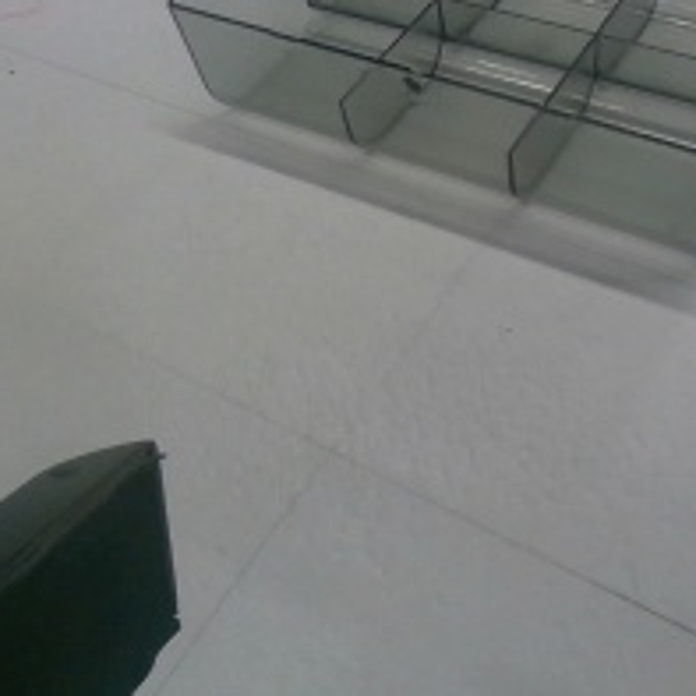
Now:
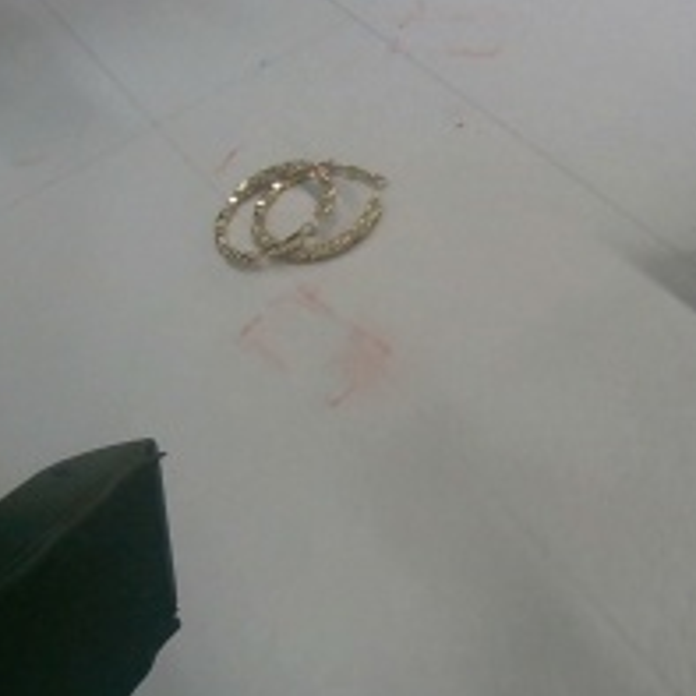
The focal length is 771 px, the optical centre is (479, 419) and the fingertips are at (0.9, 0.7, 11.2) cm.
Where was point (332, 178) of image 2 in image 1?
out of view
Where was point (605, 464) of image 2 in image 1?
[166, 275]
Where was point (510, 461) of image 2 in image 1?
[88, 296]
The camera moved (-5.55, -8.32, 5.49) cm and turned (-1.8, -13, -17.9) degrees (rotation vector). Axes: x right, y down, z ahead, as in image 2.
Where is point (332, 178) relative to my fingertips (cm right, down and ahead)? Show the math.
Same point in image 1: out of view, so can't triangulate
Estimated depth ≈ 26.4 cm
Right of the camera = (x − centre x) × depth / focal length = (332 − 479) × 26.4 / 771 = -5.0 cm
Down from the camera = (y − centre y) × depth / focal length = (178 − 419) × 26.4 / 771 = -8.3 cm
Offset = (right, down, depth) − fingertips = (-5.0, -8.3, 26.4) − (0.9, 0.7, 11.2) = (-5.9, -9.0, 15.2) cm
Would closing now pinch that exact spot? no
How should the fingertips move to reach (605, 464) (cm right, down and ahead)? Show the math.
Same point in image 1: (166, 275)
Lens distortion: small
With the camera's turn undone = (166, 275) rotated by (1.8, 13, 17.9) degrees = (410, 200)
Disparity in y = 200 − 464 = -264 px
Pixels from centre = 200 − 419 = -219 px
Depth = (focal length × move down − pixels from centre × move ahead) / disparity = (771 × (-8.32) − (-219) × 5.49) / (-264) = (-6414.72 − (-1202.31)) / (-264) = -5212.41 / (-264) = 19.7 cm
Right of the camera = (x − centre x) × depth / focal length = (605 − 479) × 19.7 / 771 = 3.2 cm
Down from the camera = (y − centre y) × depth / focal length = (464 − 419) × 19.7 / 771 = 1.1 cm
Offset = (right, down, depth) − fingertips = (3.2, 1.1, 19.7) − (0.9, 0.7, 11.2) = (2.3, 0.4, 8.5) cm
Would closing now pinch that exact spot? no
